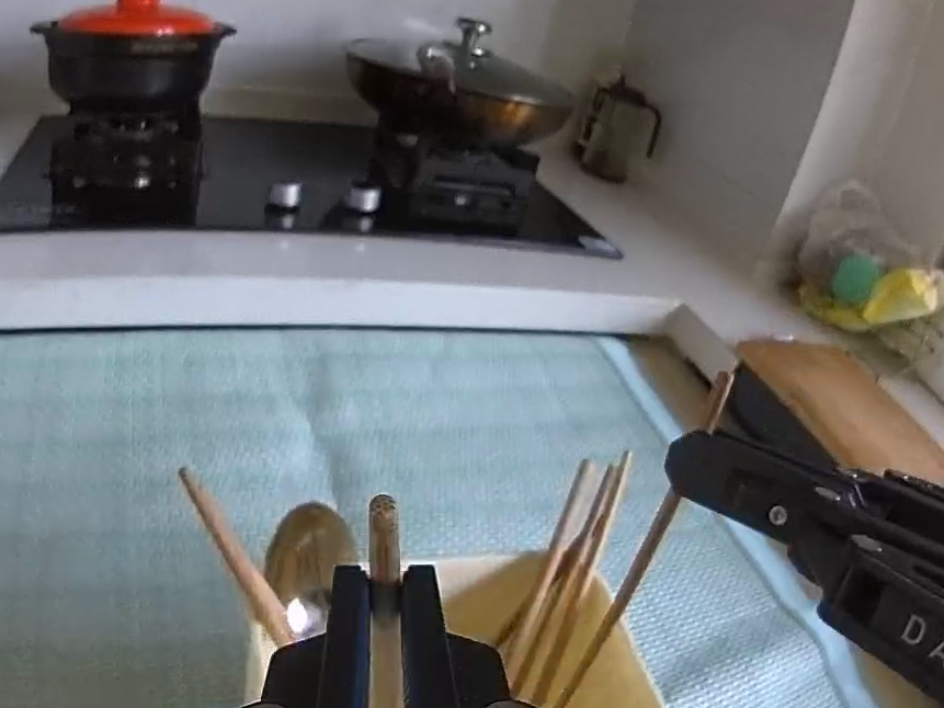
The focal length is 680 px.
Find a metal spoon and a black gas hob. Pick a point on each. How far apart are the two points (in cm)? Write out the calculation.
Metal spoon: at (314, 540), depth ~ 25.1 cm
Black gas hob: at (82, 174), depth ~ 67.9 cm
Difference across the image ~ 44.2 cm
Depth difference = 67.9 - 25.1 = 42.8 cm
Straight-line distance = sqrt(difference across the image**2 + depth difference**2) = sqrt(44.2**2 + 42.8**2) = 61.5 cm
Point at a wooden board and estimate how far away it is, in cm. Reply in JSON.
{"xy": [825, 387], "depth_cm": 60.9}
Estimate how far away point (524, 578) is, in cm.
30.0
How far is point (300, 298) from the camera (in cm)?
60.6
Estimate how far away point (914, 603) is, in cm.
8.7
